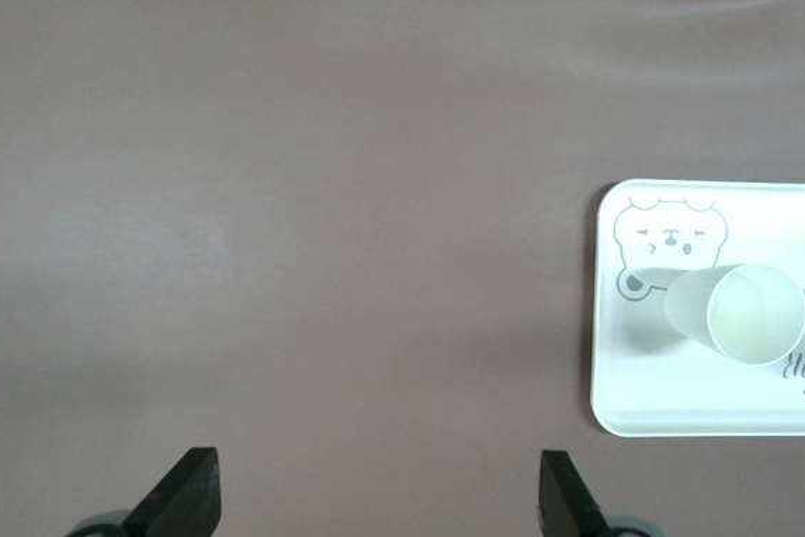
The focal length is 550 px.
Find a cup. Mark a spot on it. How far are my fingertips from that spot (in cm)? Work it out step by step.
Where the fingertips would meet: at (379, 479), depth ~ 16.4 cm
Cup: at (741, 309), depth ~ 45.1 cm
Forward = object depth - fingertip depth = 45.1 - 16.4 = 28.7 cm
Right of the fingertips ~ 28.4 cm
Down from the fingertips ~ -3.2 cm
Straight-line distance = sqrt(forward**2 + right**2 + down**2) = sqrt(28.7**2 + 28.4**2 + (-3.2)**2) = 40.5 cm
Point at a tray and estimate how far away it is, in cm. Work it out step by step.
Location: (659, 385)
Opposite edges: (724, 183), (724, 435)
Span in the image = 435 - 183 = 252 px
Actual span ~ 22.3 cm
Distance from the camera = focal length * actual span / span in the image = 550 * 22.3 / 252 = 48.7 cm
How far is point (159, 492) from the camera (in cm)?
12.3
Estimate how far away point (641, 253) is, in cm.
47.2
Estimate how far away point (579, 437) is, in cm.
47.8
